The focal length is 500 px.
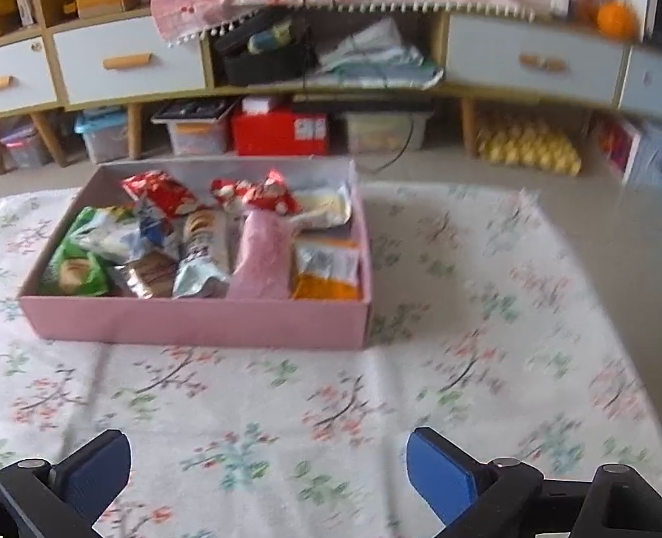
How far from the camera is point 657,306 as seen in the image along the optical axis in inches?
33.35

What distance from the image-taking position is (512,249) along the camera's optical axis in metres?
0.43

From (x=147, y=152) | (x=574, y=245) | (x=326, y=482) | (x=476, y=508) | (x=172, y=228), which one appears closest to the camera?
(x=476, y=508)

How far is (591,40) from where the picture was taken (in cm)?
98.3

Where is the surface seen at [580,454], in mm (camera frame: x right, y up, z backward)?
(159, -110, -271)

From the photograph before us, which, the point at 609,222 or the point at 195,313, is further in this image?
the point at 609,222

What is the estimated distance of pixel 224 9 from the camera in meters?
0.96

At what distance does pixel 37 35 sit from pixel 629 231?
145.1cm

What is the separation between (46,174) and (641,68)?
1563 mm

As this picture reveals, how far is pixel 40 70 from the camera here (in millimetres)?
1002

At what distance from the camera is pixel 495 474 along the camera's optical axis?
3.54 inches

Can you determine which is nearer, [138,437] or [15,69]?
[138,437]

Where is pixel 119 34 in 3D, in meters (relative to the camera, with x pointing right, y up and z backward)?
(-0.453, 0.540, -0.971)

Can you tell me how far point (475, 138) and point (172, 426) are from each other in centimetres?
112.1

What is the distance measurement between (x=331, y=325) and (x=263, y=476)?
0.347 feet

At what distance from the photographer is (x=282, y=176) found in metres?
0.44

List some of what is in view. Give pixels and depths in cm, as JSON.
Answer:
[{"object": "floral cloth", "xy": [269, 423], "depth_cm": 28.9}, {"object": "low cabinet", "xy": [127, 59], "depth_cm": 100.7}, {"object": "green chip bag", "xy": [77, 272], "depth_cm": 33.4}, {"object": "orange packet", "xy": [329, 272], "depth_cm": 34.3}, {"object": "shallow pink box", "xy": [195, 325], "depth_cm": 32.1}]

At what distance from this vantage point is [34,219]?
45.1 centimetres
